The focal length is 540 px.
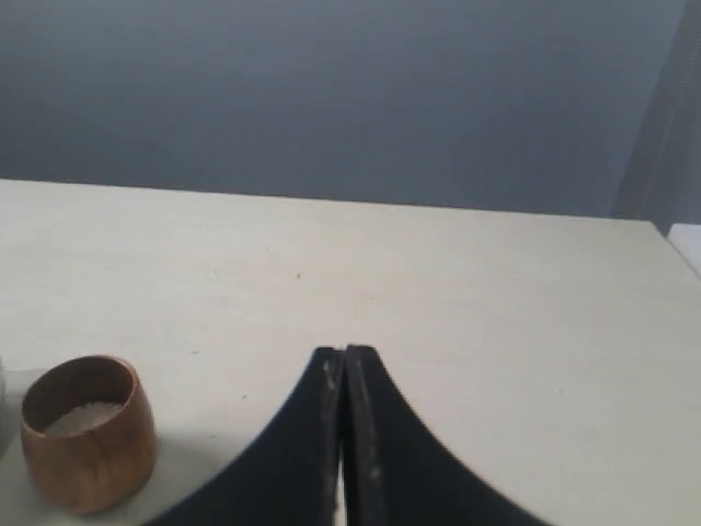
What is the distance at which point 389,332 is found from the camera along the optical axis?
19.81 inches

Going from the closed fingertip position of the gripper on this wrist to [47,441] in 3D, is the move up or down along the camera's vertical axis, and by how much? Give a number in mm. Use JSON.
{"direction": "down", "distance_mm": 78}

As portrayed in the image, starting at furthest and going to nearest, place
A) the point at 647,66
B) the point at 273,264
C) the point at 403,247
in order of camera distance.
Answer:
the point at 647,66 > the point at 403,247 > the point at 273,264

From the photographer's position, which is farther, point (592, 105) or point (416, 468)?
point (592, 105)

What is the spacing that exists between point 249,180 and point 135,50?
0.29 meters

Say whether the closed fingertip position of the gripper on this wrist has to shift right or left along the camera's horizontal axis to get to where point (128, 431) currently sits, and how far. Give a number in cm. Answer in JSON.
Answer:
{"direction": "left", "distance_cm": 13.0}

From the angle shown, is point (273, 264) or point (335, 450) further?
point (273, 264)

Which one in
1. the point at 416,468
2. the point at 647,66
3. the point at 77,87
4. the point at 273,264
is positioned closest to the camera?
the point at 416,468

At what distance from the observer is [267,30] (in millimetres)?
888

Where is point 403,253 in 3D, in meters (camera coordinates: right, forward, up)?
(0.063, 0.621, -0.015)

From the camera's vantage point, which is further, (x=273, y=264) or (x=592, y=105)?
(x=592, y=105)

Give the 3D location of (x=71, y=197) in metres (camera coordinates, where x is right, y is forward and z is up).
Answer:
(-0.360, 0.707, 0.056)

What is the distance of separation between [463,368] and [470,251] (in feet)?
0.64

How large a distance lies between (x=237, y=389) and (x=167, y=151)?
701 millimetres

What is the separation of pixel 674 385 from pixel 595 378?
0.07 m

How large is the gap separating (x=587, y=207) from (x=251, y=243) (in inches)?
26.96

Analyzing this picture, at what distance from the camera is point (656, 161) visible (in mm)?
958

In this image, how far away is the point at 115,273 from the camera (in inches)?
22.39

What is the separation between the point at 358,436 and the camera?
0.272 feet

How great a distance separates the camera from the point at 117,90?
963 millimetres

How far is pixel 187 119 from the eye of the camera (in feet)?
3.23

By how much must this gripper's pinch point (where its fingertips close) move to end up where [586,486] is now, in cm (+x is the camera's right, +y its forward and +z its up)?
(16.4, 25.4, -13.6)

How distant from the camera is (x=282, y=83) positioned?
36.77 inches

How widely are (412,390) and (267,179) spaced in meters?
0.68

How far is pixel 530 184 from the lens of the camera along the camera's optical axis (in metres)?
1.00

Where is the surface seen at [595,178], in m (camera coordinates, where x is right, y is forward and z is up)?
(0.445, 0.984, 0.114)

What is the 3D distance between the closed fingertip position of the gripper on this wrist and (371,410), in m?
0.03
